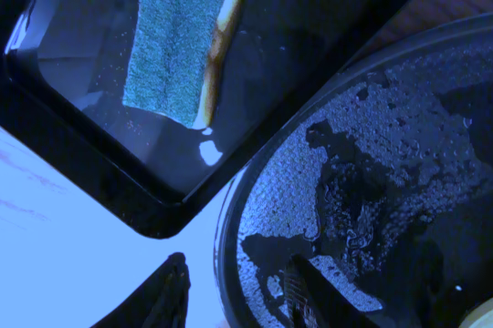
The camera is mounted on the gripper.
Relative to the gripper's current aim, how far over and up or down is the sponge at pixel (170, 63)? Left by 38 mm, up by 49 mm
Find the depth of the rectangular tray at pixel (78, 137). 230 mm
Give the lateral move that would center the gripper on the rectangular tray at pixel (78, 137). Left by 122 mm
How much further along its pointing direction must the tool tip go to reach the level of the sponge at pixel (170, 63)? 110 mm
